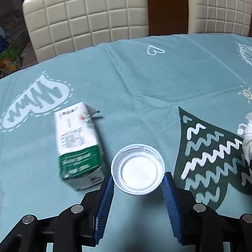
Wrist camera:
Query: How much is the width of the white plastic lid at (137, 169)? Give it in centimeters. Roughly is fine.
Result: 4cm
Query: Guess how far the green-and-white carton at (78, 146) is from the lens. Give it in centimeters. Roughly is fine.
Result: 17cm
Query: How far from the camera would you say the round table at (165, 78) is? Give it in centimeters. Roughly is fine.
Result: 30cm
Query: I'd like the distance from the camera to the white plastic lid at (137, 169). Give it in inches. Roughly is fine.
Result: 5in
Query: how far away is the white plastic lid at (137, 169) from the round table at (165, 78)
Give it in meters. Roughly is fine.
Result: 0.22m
